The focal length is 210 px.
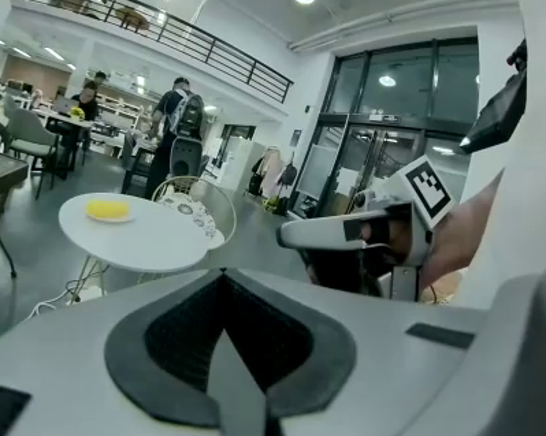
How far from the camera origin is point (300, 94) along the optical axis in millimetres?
4902

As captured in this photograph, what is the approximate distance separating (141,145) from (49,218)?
3.800 ft

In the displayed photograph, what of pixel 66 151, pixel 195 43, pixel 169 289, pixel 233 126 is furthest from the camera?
pixel 233 126

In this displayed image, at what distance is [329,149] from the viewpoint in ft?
14.900

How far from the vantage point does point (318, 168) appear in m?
4.690

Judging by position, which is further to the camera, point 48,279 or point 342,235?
point 48,279

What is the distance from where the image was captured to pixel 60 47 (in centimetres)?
185.3

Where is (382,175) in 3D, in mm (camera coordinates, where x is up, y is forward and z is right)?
(694, 3716, 2026)

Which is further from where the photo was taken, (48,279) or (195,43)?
(195,43)

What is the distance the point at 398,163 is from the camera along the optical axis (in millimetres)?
3511

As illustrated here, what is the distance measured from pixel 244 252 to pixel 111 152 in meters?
3.698

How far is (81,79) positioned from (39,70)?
4.190 feet

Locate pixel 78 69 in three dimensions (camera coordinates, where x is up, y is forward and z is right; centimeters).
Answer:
(277.5, 215.4, -366.6)

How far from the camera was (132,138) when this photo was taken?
181.4 centimetres

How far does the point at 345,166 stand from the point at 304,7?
3911mm

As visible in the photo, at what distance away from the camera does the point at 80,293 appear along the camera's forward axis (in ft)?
2.648

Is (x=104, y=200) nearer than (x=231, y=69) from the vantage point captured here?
Yes

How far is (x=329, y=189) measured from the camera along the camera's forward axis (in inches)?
175.60

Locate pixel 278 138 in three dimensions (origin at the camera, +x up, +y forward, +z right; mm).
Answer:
(2092, 5316, 205)

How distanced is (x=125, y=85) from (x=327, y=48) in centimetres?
508.0

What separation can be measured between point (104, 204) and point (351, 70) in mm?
5651

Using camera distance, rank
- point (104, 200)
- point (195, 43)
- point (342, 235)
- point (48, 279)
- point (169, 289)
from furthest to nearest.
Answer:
point (195, 43) > point (48, 279) > point (104, 200) > point (342, 235) > point (169, 289)

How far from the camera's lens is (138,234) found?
0.540 metres
